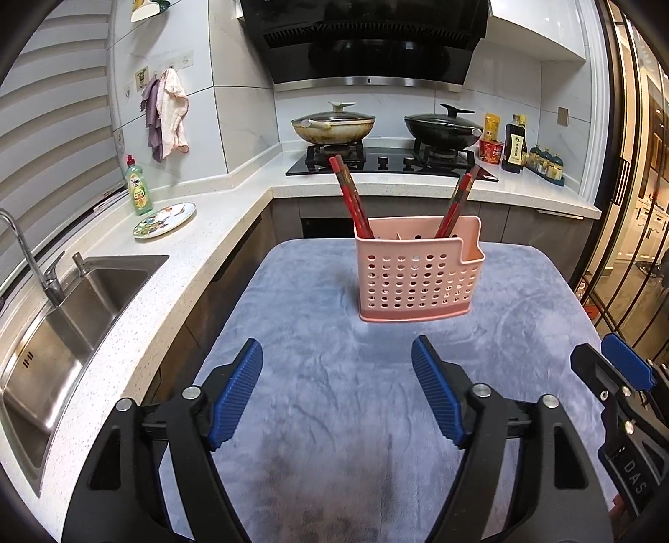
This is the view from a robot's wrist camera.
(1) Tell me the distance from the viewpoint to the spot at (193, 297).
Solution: 397 millimetres or so.
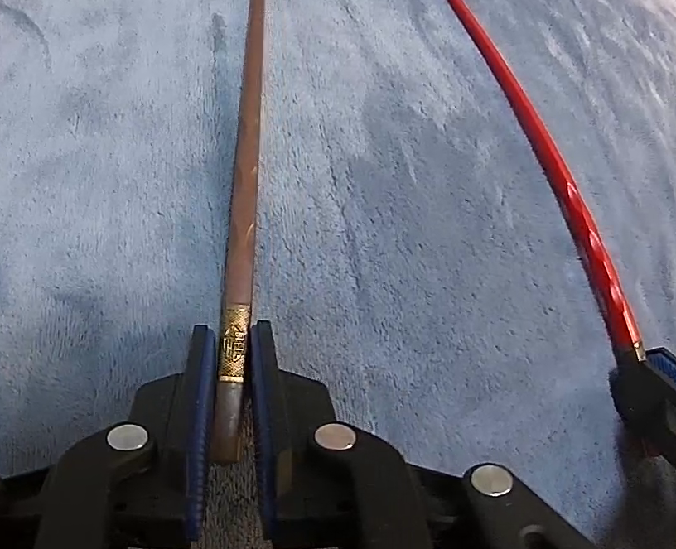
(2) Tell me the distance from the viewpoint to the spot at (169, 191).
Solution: 139 millimetres or so.
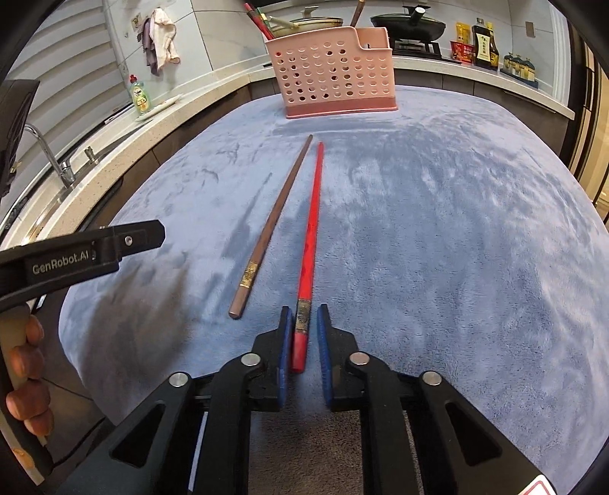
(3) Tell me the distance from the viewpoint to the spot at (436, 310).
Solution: 111 millimetres or so.
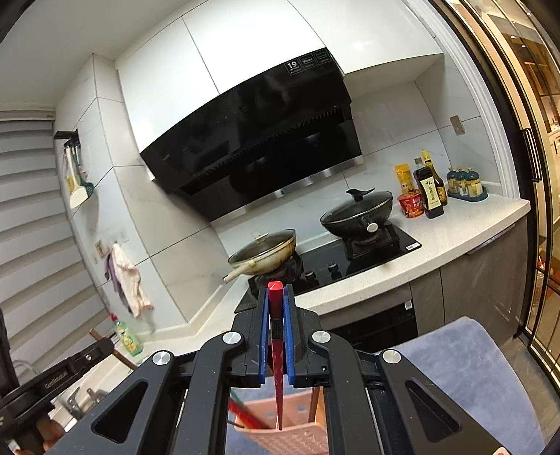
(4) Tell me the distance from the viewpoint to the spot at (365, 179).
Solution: 1123 millimetres or so.
